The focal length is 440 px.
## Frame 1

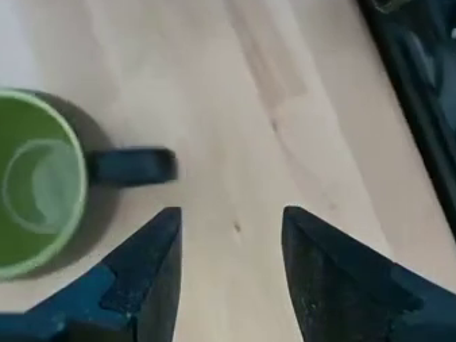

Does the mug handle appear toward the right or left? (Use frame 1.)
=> Left
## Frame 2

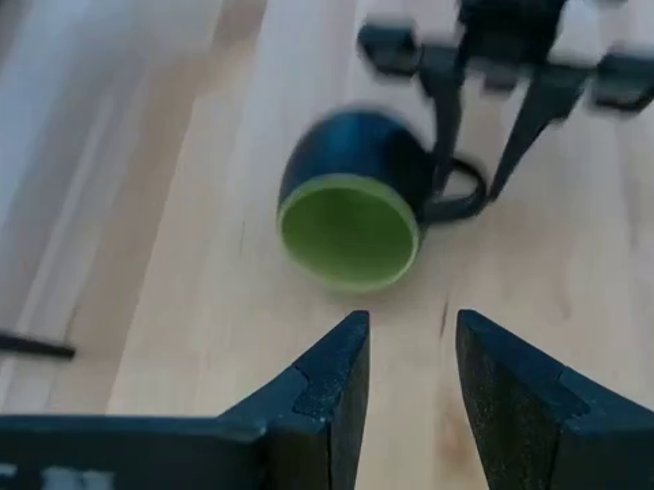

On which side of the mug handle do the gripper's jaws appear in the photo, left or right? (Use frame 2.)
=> Left
